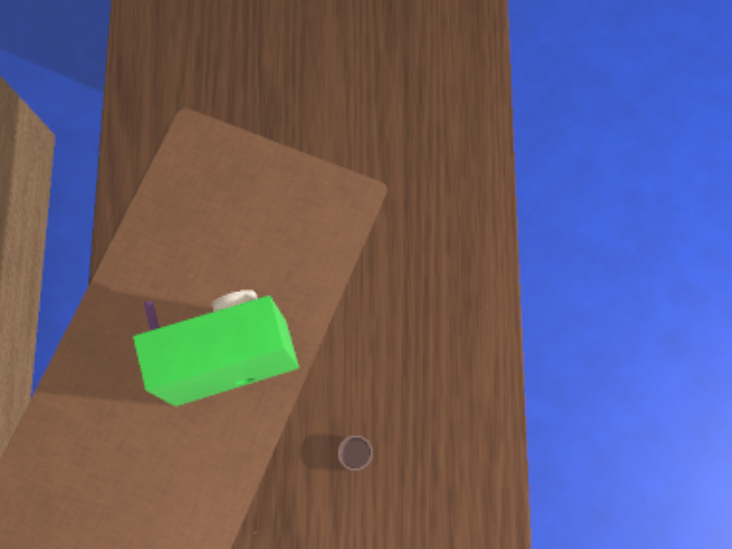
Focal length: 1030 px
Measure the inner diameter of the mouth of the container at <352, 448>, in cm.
3.4 cm
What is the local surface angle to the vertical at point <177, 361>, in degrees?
90 deg
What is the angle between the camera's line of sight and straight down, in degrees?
15 deg
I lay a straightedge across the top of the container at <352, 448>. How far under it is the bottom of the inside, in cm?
2.0 cm
